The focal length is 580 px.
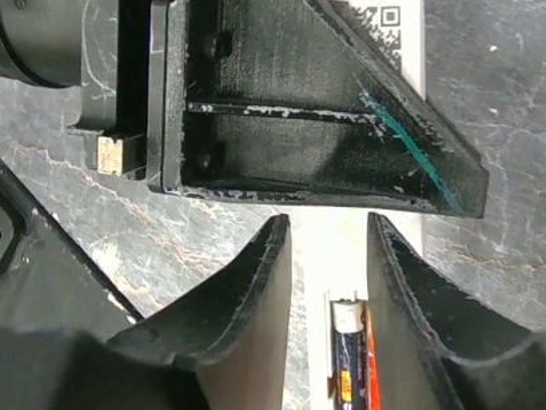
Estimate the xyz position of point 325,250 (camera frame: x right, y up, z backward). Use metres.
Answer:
(0.016, -0.013, -0.170)

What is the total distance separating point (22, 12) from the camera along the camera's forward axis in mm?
159

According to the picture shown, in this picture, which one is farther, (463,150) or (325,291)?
(325,291)

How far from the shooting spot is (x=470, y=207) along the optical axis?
148 millimetres

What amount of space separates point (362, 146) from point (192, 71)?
4.7 cm

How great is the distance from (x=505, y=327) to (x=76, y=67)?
0.447 ft

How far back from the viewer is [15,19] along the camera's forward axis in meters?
0.160

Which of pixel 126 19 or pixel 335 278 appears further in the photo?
pixel 335 278

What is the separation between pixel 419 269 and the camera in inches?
4.02

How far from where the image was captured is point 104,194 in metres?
0.338

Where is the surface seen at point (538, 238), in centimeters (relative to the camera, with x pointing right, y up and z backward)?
(10.8, -1.4, -22.5)

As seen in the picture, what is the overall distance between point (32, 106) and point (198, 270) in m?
0.151

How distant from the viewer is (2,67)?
0.176 meters

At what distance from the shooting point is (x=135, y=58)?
147 millimetres

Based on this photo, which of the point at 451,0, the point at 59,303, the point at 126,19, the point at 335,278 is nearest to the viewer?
the point at 126,19

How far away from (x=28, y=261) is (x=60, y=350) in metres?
0.359

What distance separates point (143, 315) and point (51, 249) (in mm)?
75

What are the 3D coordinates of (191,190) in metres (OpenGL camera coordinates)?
(-0.020, 0.004, -0.149)

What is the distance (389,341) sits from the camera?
93 millimetres

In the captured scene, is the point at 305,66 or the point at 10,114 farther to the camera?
the point at 10,114

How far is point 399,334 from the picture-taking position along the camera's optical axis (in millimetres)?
80

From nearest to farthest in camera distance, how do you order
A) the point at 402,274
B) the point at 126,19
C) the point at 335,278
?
the point at 402,274 → the point at 126,19 → the point at 335,278

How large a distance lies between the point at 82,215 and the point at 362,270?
225mm
